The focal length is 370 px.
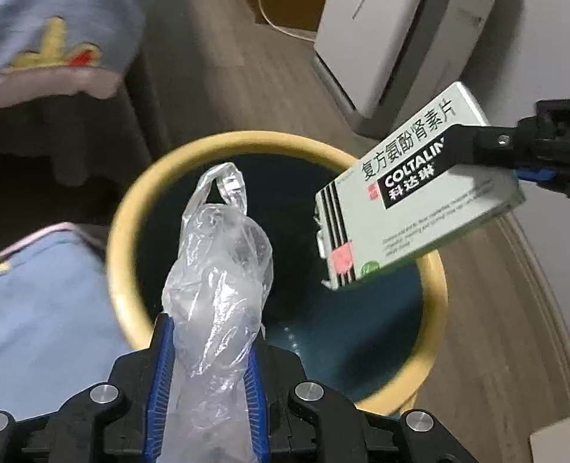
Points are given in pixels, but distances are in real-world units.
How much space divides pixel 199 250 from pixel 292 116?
0.765 m

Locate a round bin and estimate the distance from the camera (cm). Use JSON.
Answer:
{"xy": [127, 222], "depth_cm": 23.3}

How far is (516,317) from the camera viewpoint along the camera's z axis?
0.660m

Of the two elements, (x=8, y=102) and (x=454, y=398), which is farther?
(x=454, y=398)

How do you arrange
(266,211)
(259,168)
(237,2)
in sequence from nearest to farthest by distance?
(259,168), (266,211), (237,2)

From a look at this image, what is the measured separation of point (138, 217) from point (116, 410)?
0.630ft

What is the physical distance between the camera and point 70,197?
20.88 inches

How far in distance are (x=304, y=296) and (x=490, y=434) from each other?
0.436m

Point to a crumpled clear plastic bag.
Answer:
(218, 310)

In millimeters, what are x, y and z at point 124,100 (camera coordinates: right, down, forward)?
(-179, -153, 370)

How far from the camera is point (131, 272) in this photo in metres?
0.216

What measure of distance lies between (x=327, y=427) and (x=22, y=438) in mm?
68

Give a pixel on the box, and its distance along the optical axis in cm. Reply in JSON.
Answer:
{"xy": [418, 192], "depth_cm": 18.5}

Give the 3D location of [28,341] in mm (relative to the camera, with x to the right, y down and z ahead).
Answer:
(-162, 73, 185)

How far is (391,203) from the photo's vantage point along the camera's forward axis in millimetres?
200

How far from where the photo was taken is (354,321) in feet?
1.256

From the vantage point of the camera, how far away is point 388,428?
0.251 feet

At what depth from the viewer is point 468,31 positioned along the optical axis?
0.667 meters

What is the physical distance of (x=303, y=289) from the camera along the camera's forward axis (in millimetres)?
446

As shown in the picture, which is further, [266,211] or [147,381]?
[266,211]
